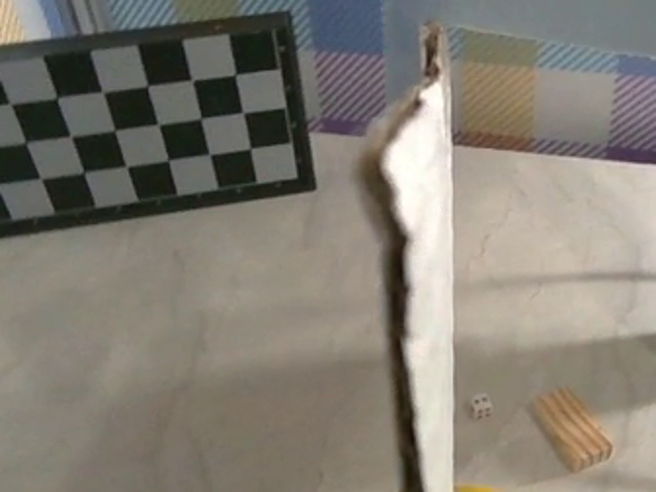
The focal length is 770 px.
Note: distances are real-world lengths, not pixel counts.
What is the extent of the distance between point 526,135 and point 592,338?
0.35 metres

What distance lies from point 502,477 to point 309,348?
194 millimetres

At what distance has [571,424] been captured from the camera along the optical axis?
526 millimetres

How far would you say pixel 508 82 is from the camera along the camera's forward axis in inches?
33.39

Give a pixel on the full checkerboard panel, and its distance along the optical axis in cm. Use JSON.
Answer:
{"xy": [94, 125], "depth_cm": 74.5}

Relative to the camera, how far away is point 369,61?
0.90 m

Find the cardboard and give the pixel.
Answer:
(422, 362)

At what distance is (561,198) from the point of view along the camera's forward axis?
0.75 meters

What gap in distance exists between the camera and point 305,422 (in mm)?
569

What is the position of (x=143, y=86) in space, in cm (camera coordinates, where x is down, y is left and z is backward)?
(-14.5, 16.5, -72.8)

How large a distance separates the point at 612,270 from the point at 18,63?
55.1 centimetres

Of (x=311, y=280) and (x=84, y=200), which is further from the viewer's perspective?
(x=84, y=200)

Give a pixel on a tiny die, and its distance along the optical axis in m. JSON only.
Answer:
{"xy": [481, 405], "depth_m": 0.556}

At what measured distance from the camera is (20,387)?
25.08 inches

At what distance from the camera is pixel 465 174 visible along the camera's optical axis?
805 millimetres

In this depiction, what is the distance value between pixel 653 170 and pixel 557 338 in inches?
11.02

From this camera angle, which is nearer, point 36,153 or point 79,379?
point 79,379

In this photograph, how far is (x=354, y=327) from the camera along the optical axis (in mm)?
643

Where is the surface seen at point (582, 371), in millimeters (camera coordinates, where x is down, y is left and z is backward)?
(97, -196, -569)

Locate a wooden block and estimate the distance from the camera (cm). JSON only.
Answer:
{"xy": [574, 430], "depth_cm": 52.0}

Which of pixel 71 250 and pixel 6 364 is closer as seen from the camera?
pixel 6 364
